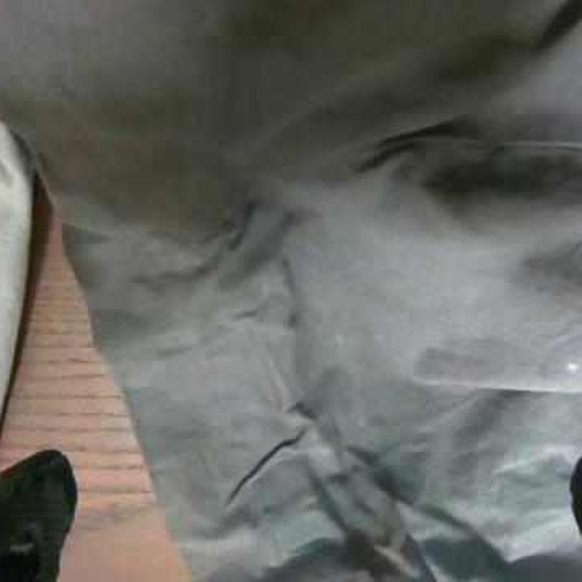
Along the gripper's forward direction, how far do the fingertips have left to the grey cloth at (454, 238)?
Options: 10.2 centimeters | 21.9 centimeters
10.2 centimeters
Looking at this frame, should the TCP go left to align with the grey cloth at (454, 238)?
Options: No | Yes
No
